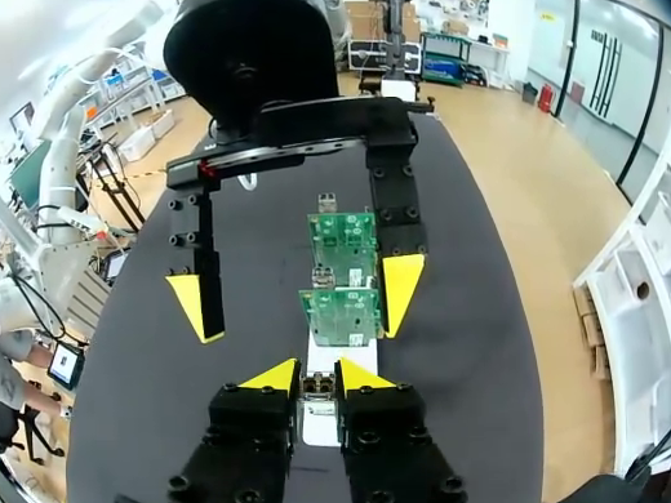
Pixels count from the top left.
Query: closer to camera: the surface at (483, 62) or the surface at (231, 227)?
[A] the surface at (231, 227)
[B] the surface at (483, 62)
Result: [A] the surface at (231, 227)
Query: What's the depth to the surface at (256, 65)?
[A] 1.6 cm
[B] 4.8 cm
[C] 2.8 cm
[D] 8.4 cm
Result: [D] 8.4 cm
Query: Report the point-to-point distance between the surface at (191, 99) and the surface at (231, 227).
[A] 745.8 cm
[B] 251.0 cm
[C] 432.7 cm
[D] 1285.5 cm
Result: [C] 432.7 cm
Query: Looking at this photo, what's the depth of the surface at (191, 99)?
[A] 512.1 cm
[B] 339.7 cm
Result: [B] 339.7 cm
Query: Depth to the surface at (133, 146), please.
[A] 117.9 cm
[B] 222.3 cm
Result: [B] 222.3 cm
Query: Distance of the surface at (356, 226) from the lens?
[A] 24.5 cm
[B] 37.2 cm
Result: [A] 24.5 cm
